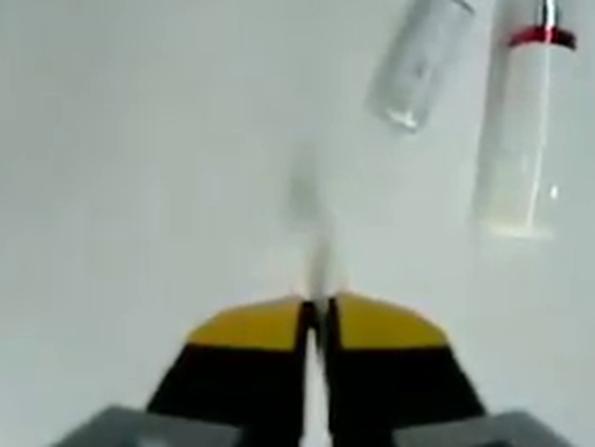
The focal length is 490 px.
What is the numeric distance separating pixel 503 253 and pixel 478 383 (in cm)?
9.5

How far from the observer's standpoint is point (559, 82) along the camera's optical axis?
258 millimetres

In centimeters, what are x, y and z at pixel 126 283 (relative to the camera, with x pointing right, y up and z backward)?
(-10.8, -4.3, -29.8)

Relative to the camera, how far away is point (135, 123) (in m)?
0.284

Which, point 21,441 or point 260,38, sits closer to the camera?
point 260,38

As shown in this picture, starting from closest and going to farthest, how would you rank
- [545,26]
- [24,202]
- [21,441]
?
[545,26]
[24,202]
[21,441]

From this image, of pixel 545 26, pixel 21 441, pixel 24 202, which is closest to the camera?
pixel 545 26

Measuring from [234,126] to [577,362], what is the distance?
0.303 meters

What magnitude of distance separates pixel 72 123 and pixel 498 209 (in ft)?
0.902

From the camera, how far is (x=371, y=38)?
0.921 ft

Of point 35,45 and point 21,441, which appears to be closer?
point 35,45

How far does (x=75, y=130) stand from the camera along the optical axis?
0.929 feet

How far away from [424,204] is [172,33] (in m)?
0.190

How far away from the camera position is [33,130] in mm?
282

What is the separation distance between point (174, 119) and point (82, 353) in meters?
0.174

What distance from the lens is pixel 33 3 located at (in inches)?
10.63

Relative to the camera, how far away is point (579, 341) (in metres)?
0.316

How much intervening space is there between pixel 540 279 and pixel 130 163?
279 millimetres

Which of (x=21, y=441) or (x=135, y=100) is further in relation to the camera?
(x=21, y=441)

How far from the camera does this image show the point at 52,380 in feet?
1.007

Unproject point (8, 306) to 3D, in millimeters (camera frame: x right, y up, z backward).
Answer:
(-200, -72, -299)

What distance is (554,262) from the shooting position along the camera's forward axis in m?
0.306

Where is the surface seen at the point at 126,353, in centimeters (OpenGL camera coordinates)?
(-11.1, -9.2, -30.4)
